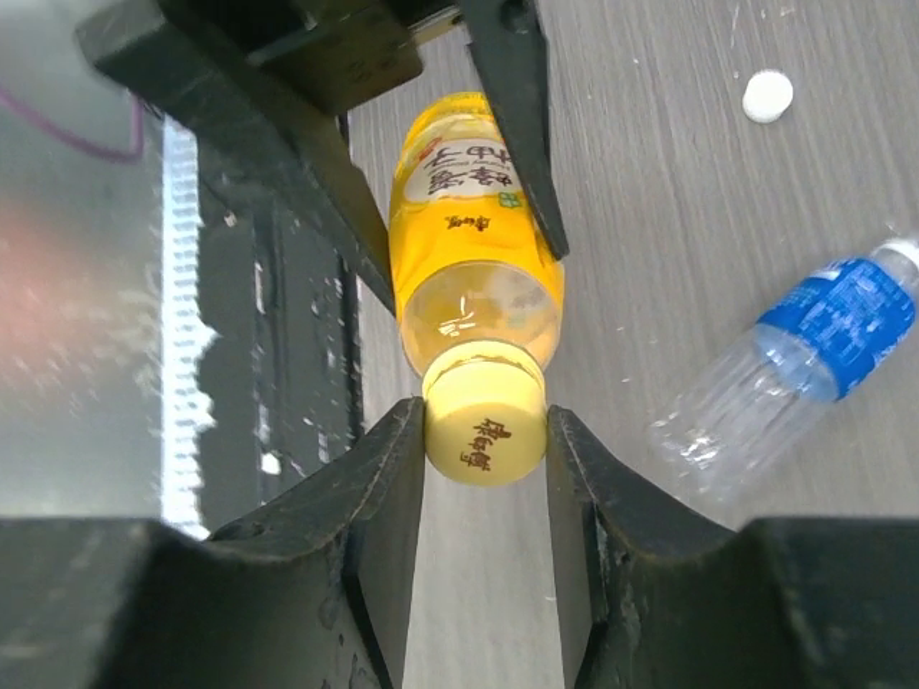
Question: Is the target, the small white cap @ (770, 89), left or right of where the fingers are?
Answer: right

Question: Tell me whether the blue label is left or right of the end effector.
Answer: right

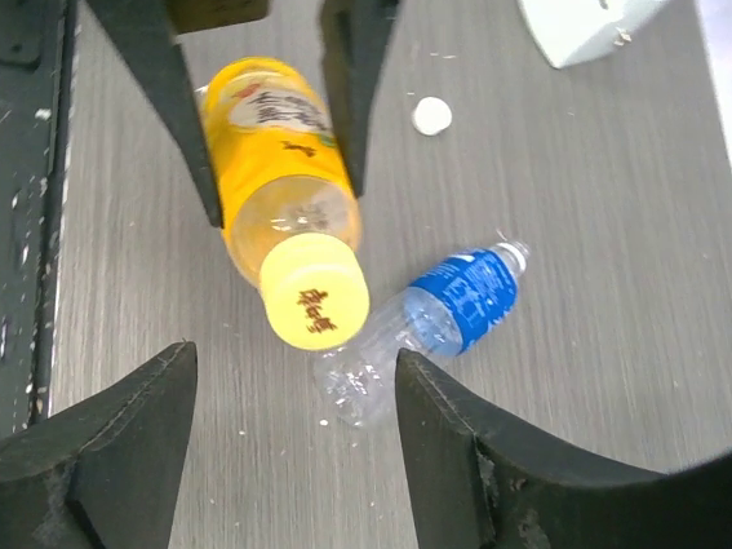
Question: Is the target, the small white cap @ (431, 118), left or right of where the fingers are?
Answer: right

